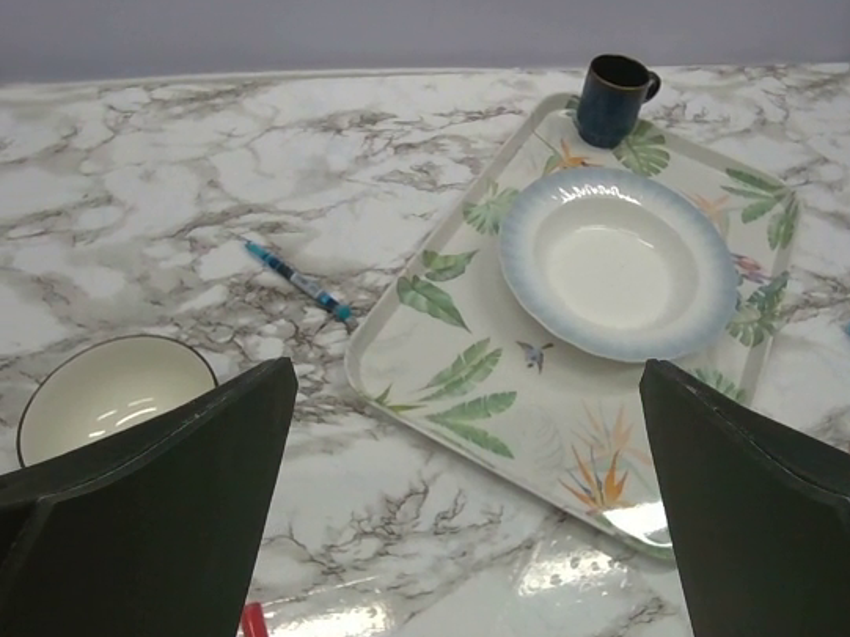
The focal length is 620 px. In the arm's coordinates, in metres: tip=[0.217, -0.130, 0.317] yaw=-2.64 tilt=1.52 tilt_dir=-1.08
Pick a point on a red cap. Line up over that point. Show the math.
Red cap: pixel (255, 623)
Where the gripper would land: (418, 616)
Error right in the picture ≈ -0.100 m
Error up in the picture ≈ -0.007 m
Picture right, in the arm's axes = (cos(yaw), sin(yaw)) = (cos(-2.64), sin(-2.64)) = (-0.877, -0.481)
Picture up, in the arm's axes = (-sin(yaw), cos(yaw)) = (0.481, -0.877)
Move = error right × picture right + error up × picture up = -0.100 × (-0.877, -0.481) + (-0.007) × (0.481, -0.877) = (0.084, 0.054) m
New position = tip + move = (0.217, -0.130) + (0.084, 0.054) = (0.301, -0.076) m
Length of the move = √(0.084² + 0.054²) = 0.100 m
Already lined up (within 0.02 m)? 0.100 ≥ 0.02, so no
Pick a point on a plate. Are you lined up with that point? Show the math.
Plate: pixel (613, 261)
Where the gripper would land: (418, 616)
Error right in the picture ≈ 0.154 m
Error up in the picture ≈ 0.290 m
Picture right, in the arm's axes = (cos(yaw), sin(yaw)) = (cos(-2.64), sin(-2.64)) = (-0.877, -0.481)
Picture up, in the arm's axes = (-sin(yaw), cos(yaw)) = (0.481, -0.877)
Move = error right × picture right + error up × picture up = 0.154 × (-0.877, -0.481) + 0.290 × (0.481, -0.877) = (0.004, -0.328) m
New position = tip + move = (0.217, -0.130) + (0.004, -0.328) = (0.221, -0.458) m
Length of the move = √(0.004² + (-0.328)²) = 0.328 m
Lined up (within 0.02 m)? 0.328 ≥ 0.02, so no
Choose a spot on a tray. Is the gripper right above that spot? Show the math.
Tray: pixel (446, 356)
Where the gripper would land: (418, 616)
Error right in the picture ≈ 0.009 m
Error up in the picture ≈ 0.189 m
Picture right, in the arm's axes = (cos(yaw), sin(yaw)) = (cos(-2.64), sin(-2.64)) = (-0.877, -0.481)
Picture up, in the arm's axes = (-sin(yaw), cos(yaw)) = (0.481, -0.877)
Move = error right × picture right + error up × picture up = 0.009 × (-0.877, -0.481) + 0.189 × (0.481, -0.877) = (0.083, -0.170) m
New position = tip + move = (0.217, -0.130) + (0.083, -0.170) = (0.300, -0.300) m
Length of the move = √(0.083² + (-0.170)²) = 0.189 m
Lined up (within 0.02 m)? 0.189 ≥ 0.02, so no
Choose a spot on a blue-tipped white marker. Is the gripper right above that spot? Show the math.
Blue-tipped white marker: pixel (261, 254)
Where the gripper would land: (418, 616)
Error right in the picture ≈ -0.155 m
Error up in the picture ≈ 0.278 m
Picture right, in the arm's axes = (cos(yaw), sin(yaw)) = (cos(-2.64), sin(-2.64)) = (-0.877, -0.481)
Picture up, in the arm's axes = (-sin(yaw), cos(yaw)) = (0.481, -0.877)
Move = error right × picture right + error up × picture up = -0.155 × (-0.877, -0.481) + 0.278 × (0.481, -0.877) = (0.270, -0.169) m
New position = tip + move = (0.217, -0.130) + (0.270, -0.169) = (0.487, -0.299) m
Length of the move = √(0.270² + (-0.169)²) = 0.319 m
Lined up (within 0.02 m)? 0.319 ≥ 0.02, so no
